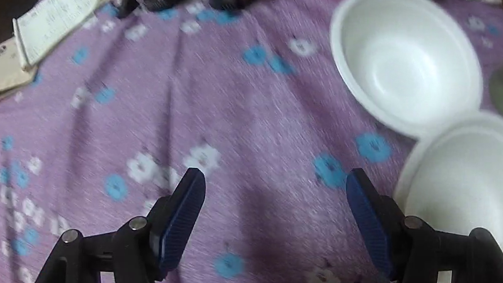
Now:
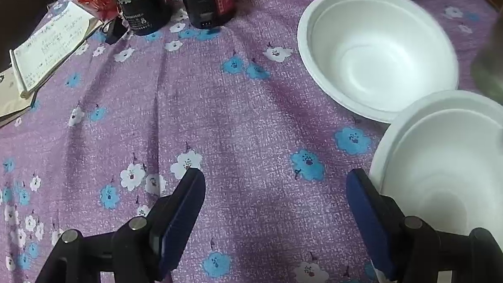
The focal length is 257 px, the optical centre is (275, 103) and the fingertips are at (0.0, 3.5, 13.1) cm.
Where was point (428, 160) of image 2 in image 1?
[447, 179]
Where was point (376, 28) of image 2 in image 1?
[404, 31]
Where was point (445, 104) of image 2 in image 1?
[469, 124]
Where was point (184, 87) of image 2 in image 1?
[200, 74]
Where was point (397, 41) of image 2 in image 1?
[424, 48]
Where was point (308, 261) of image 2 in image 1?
[322, 267]
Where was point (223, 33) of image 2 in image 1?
[245, 19]
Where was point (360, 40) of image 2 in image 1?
[387, 43]
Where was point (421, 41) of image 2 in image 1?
[448, 51]
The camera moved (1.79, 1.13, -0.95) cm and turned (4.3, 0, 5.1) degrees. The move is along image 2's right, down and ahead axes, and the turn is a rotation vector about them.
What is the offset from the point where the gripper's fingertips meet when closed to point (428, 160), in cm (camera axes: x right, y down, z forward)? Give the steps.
Match in image 1: (447, 179)
Lens distortion: too large to triangulate
Depth by eye ~ 15.7 cm
Right of the camera ~ 11.0 cm
Down from the camera ~ 4.1 cm
Offset = (right, down, depth) - fingertips = (11.0, 4.1, 15.7) - (0.0, 3.5, 13.1) = (11.0, 0.6, 2.6) cm
Between the fingers? no
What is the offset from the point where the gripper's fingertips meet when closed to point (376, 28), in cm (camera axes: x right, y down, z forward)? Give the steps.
Match in image 1: (404, 31)
Lens distortion: too large to triangulate
Depth by eye ~ 22.5 cm
Right of the camera ~ 9.7 cm
Down from the camera ~ -7.3 cm
Offset = (right, down, depth) - fingertips = (9.7, -7.3, 22.5) - (0.0, 3.5, 13.1) = (9.7, -10.8, 9.4) cm
Between the fingers? no
